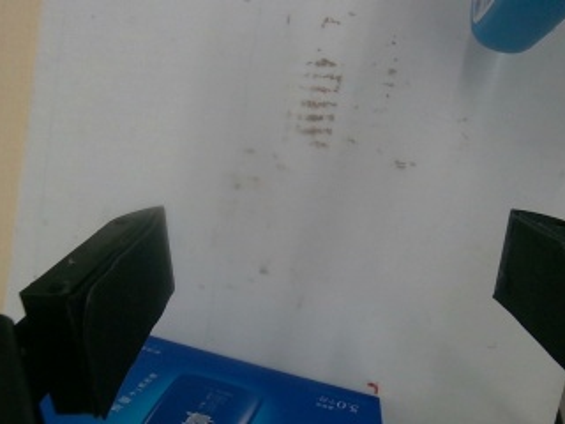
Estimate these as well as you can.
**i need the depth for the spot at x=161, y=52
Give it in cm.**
33.9 centimetres

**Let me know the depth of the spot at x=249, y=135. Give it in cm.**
32.8 centimetres

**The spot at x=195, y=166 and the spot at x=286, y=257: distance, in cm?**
11.2 centimetres

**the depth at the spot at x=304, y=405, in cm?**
28.6 centimetres

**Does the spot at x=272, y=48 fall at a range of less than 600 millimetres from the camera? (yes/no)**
yes

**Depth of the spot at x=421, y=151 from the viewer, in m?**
0.304 metres

